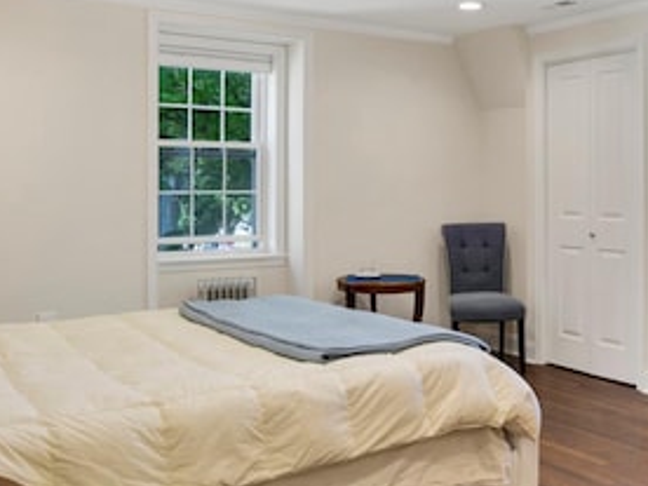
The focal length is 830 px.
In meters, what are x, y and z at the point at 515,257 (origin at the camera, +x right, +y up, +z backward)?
(1.39, -0.10, -5.88)

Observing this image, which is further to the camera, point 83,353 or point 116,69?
point 116,69

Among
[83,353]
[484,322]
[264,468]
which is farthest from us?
[484,322]

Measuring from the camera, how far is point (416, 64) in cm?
578

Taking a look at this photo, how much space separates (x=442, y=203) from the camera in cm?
597

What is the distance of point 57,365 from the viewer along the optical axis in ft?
9.18

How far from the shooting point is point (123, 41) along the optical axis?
15.5 ft

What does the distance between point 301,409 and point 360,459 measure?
29 cm

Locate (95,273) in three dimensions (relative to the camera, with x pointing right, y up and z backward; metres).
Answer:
(-1.26, -0.16, -4.74)

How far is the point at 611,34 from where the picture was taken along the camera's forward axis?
4946 millimetres

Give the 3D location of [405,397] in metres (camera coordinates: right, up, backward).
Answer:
(0.26, -0.48, -2.64)

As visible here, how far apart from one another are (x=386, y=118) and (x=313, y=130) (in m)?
0.60

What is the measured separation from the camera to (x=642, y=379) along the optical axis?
495 cm

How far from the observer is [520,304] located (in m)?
5.41

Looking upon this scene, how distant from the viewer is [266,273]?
5411mm

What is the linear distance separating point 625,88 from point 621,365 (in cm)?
173

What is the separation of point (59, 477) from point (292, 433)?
24.8 inches

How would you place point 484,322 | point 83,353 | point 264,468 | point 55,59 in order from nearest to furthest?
1. point 264,468
2. point 83,353
3. point 55,59
4. point 484,322

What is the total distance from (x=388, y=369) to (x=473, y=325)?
3.49 m

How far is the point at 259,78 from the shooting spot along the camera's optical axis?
5.42m

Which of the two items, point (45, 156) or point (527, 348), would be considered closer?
point (45, 156)

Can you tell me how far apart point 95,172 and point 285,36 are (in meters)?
1.48

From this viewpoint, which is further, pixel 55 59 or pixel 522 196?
pixel 522 196
